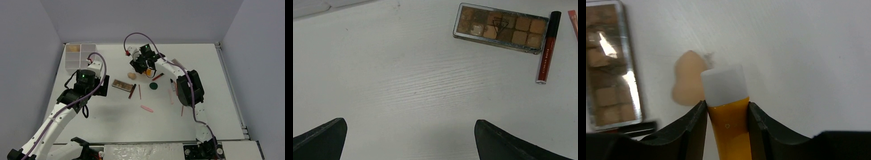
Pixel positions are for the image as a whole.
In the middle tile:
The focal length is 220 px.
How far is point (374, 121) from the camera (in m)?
0.35
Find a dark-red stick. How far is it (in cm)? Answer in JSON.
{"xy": [546, 47], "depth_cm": 30.6}
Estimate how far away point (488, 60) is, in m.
0.32
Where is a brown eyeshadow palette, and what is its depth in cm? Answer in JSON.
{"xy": [499, 28], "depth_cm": 31.9}
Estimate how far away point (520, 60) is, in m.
0.32
